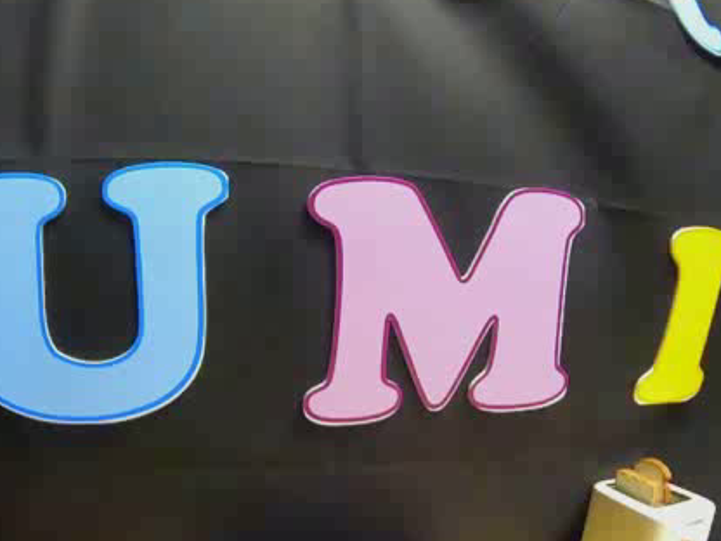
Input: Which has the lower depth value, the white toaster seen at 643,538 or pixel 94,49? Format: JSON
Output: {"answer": "pixel 94,49"}
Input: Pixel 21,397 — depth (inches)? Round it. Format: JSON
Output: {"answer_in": 20}
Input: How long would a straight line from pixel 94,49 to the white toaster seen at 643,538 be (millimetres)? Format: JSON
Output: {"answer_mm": 1007}
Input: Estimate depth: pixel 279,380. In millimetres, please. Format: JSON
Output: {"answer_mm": 603}
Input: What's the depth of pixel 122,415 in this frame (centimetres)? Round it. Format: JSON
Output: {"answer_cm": 54}
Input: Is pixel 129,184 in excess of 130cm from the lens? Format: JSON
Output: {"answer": false}
